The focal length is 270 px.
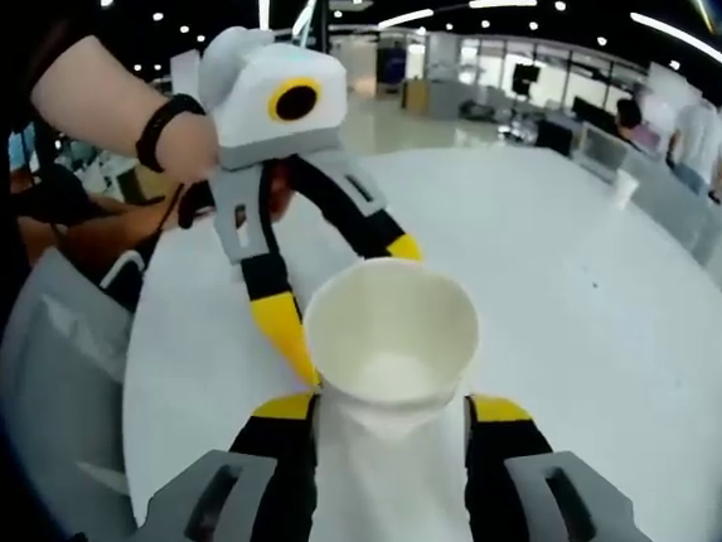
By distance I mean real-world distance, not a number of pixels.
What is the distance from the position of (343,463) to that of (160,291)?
29.9cm

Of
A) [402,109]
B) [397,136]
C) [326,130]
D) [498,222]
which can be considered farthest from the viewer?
[402,109]

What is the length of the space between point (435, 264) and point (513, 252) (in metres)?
0.111

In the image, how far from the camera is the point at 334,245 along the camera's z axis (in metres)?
0.320

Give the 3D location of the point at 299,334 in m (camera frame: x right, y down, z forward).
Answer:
(-0.031, 0.031, 0.127)

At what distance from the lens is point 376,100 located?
473.4 cm

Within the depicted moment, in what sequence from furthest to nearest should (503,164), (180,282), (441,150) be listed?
(441,150), (503,164), (180,282)

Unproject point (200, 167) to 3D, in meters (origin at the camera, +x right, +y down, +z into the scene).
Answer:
(-0.104, -0.066, 0.140)

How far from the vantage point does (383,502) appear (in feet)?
0.409

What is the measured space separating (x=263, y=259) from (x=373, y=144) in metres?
3.490

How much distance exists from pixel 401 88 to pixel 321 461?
5640 mm

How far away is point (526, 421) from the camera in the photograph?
0.229ft

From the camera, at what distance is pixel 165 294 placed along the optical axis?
274 millimetres

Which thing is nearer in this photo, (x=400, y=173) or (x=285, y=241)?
(x=285, y=241)

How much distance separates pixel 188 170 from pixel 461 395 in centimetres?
25.6

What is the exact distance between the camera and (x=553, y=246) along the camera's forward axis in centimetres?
30.6

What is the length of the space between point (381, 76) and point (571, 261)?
550.6 cm

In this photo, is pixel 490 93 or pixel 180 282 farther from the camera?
pixel 490 93

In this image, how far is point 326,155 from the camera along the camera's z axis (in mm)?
158

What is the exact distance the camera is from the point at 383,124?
13.228ft

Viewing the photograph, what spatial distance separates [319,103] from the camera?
0.393 ft

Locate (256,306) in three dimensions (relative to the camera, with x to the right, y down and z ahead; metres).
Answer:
(-0.052, 0.017, 0.124)

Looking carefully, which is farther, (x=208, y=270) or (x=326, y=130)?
(x=208, y=270)
